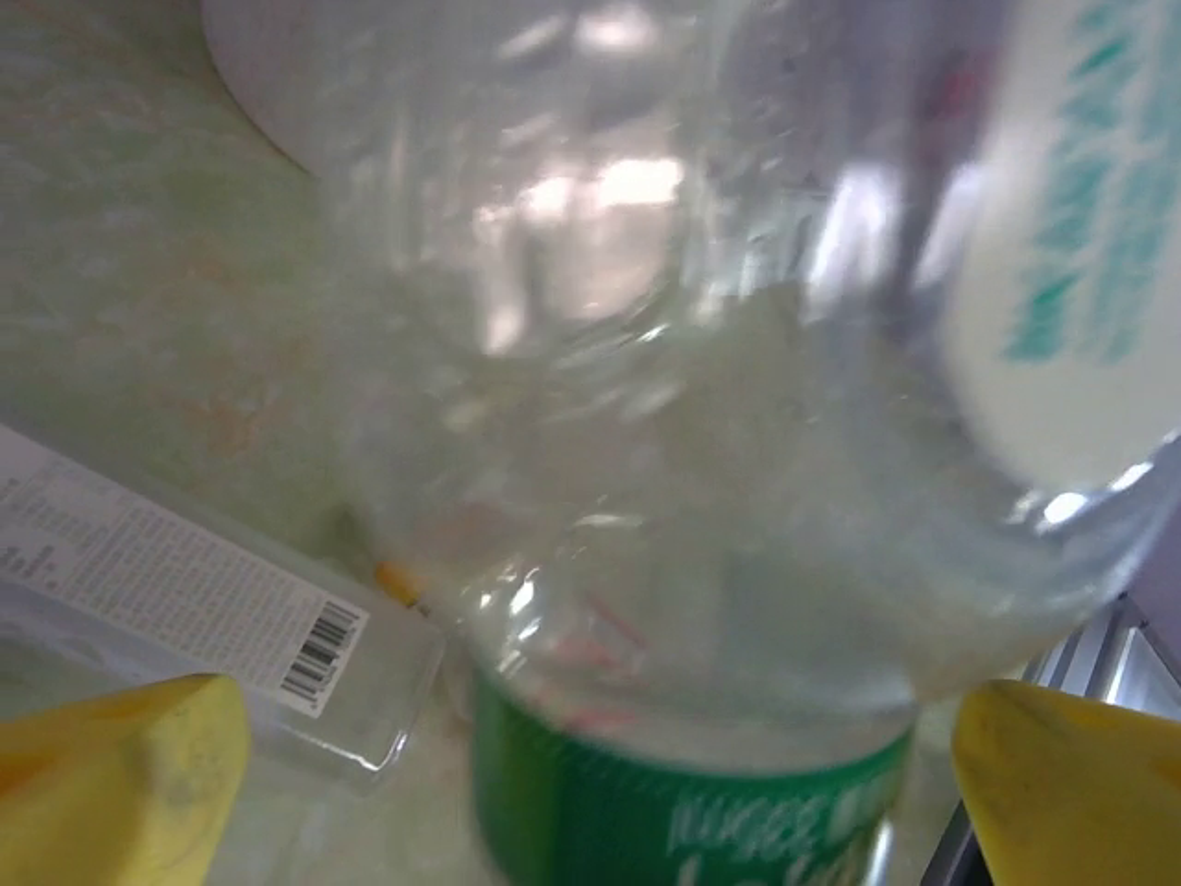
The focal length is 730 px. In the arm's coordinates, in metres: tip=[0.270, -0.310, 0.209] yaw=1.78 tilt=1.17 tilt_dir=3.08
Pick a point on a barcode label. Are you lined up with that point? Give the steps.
Barcode label: pixel (325, 650)
Where the gripper would land if lowered straight down: (287, 807)
Offset right in the picture ≈ -0.009 m (as if seen from straight overhead; perspective puts the point's pixel right of the landing spot)
Offset up in the picture ≈ 0.034 m
Picture right, in the arm's axes = (cos(yaw), sin(yaw)) = (cos(1.78), sin(1.78)) = (-0.208, 0.978)
Picture up, in the arm's axes = (-sin(yaw), cos(yaw)) = (-0.978, -0.208)
Move = offset right × picture right + offset up × picture up = -0.009 × (-0.208, 0.978) + 0.034 × (-0.978, -0.208) = (-0.031, -0.016) m
Goal = tip + move = (0.270, -0.310) + (-0.031, -0.016) = (0.239, -0.326) m
Distance to move = √((-0.031)² + (-0.016)²) = 0.035 m
Lined up (within 0.02 m)? 0.035 ≥ 0.02, so no
